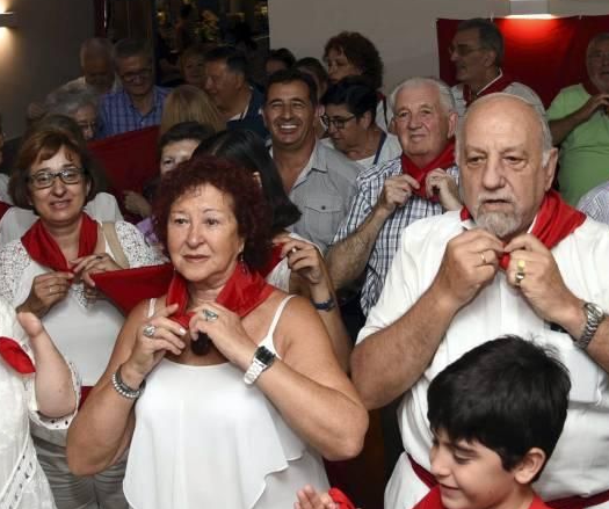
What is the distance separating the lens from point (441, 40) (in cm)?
923

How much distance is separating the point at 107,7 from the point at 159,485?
11632 millimetres

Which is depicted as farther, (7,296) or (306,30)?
(306,30)

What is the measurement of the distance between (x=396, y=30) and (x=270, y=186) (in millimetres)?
6456

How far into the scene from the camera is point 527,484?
7.03ft

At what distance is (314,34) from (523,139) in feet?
23.7

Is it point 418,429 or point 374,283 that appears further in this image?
point 374,283

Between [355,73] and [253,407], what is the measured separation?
4.61 metres

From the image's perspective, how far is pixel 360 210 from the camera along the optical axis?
4.28 metres

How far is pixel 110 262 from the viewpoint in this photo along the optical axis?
3.54 meters

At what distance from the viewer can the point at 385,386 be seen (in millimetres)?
2679

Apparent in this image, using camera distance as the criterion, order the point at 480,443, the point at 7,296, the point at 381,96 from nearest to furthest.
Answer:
the point at 480,443 < the point at 7,296 < the point at 381,96

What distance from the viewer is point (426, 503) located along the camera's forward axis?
2301 millimetres

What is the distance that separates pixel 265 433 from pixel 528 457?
0.77 meters

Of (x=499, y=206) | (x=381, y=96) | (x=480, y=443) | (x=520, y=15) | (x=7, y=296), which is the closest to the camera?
(x=480, y=443)

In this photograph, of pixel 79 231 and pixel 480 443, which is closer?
pixel 480 443

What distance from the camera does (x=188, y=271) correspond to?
2755 mm

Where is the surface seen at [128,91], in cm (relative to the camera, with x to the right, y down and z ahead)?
(-104, -96, 682)

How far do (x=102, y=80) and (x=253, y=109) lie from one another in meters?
1.59

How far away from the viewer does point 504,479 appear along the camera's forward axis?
6.85 ft

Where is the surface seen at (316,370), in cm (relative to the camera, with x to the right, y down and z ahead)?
(3, 27, 267)

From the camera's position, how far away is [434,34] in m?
9.62

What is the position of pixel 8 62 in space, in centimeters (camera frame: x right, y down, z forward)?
(-281, -183, 1102)
